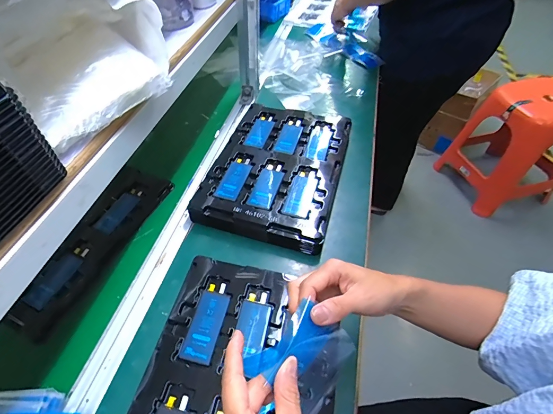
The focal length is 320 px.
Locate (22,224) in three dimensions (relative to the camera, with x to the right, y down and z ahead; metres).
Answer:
(-0.230, 0.016, 0.266)

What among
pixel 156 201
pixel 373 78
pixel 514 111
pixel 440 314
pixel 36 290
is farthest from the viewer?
pixel 514 111

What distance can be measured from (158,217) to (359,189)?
1.232 ft

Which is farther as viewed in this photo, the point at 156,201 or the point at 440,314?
the point at 156,201

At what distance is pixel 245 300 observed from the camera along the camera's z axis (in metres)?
0.455

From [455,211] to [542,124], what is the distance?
438mm

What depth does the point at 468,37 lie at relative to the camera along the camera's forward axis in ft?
2.676

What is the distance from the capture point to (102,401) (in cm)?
37.5

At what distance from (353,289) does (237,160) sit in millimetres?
366

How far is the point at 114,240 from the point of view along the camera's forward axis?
0.513 metres

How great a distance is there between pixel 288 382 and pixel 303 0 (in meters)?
1.322

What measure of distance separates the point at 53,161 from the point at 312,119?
0.523m

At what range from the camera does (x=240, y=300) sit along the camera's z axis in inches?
17.85

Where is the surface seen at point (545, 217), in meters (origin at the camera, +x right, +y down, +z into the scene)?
(1.098, 0.043, 1.414)

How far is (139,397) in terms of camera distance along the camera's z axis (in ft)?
1.196

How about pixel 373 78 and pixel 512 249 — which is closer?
pixel 373 78

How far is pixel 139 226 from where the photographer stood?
541mm

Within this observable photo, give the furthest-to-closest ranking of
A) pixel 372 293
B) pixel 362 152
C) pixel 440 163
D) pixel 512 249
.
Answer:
pixel 440 163 > pixel 512 249 > pixel 362 152 > pixel 372 293

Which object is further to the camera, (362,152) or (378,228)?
(378,228)

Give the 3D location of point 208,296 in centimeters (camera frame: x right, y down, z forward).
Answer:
(-10.0, 13.2, 45.5)

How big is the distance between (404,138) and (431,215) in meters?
0.442

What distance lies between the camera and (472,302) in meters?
0.407

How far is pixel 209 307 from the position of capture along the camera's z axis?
44.4cm
